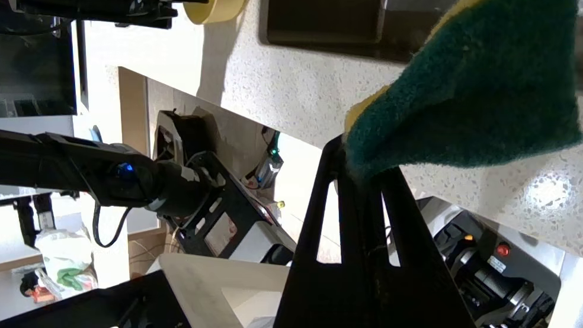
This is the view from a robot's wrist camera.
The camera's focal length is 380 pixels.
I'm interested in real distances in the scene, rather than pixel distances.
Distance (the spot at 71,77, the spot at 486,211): 138.1cm
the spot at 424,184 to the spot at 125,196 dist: 44.4cm
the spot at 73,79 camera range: 130.9cm
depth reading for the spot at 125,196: 57.8cm
